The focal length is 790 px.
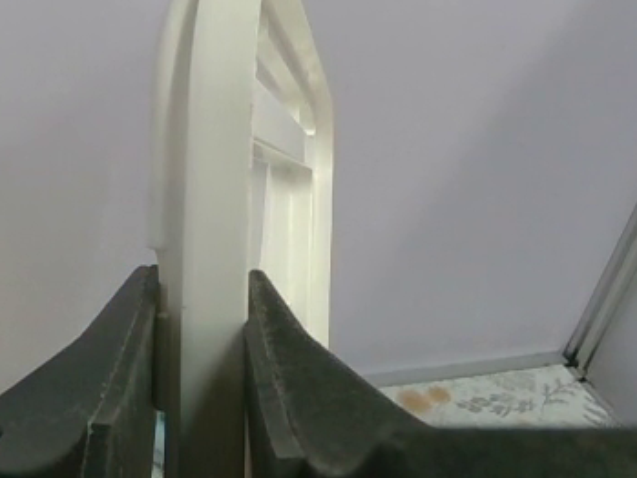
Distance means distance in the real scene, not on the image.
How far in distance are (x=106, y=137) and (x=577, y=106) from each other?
20.61 inches

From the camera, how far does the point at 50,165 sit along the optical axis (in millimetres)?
675

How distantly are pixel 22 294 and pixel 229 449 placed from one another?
68.7 cm

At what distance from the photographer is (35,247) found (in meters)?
0.718

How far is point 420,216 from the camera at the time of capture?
2.954 ft

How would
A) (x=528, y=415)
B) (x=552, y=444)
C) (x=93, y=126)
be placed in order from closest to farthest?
(x=552, y=444), (x=93, y=126), (x=528, y=415)

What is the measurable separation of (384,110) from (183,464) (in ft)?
2.305

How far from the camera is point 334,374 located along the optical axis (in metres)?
0.095

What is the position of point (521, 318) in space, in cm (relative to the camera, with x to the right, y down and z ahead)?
(26.1, 10.2, 108.7)

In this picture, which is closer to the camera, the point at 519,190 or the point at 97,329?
the point at 97,329

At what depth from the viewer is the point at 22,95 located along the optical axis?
0.627 meters

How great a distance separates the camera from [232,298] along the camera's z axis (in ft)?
0.373

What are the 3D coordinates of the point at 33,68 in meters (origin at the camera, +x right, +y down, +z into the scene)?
(-0.235, -0.141, 0.617)

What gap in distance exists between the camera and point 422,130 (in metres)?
0.830

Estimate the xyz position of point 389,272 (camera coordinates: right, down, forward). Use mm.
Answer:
(78, 37, 933)

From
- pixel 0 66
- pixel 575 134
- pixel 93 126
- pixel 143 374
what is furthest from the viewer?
pixel 575 134

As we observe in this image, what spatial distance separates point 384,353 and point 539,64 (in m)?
0.395

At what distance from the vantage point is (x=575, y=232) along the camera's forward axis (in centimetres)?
102.8

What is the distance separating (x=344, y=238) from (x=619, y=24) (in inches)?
14.36

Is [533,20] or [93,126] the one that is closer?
[93,126]

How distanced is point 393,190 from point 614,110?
0.277 metres

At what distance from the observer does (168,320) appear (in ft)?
0.388

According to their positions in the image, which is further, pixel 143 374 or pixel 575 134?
pixel 575 134
